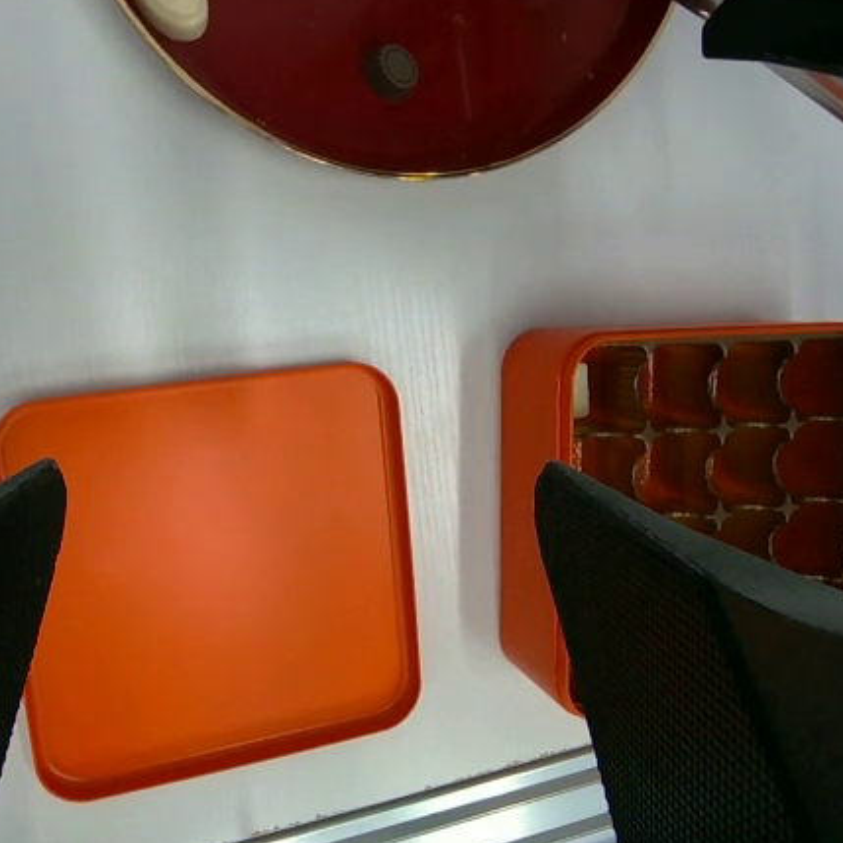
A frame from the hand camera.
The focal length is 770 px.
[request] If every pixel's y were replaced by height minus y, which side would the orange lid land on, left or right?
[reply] left
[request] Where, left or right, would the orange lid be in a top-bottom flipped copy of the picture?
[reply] left
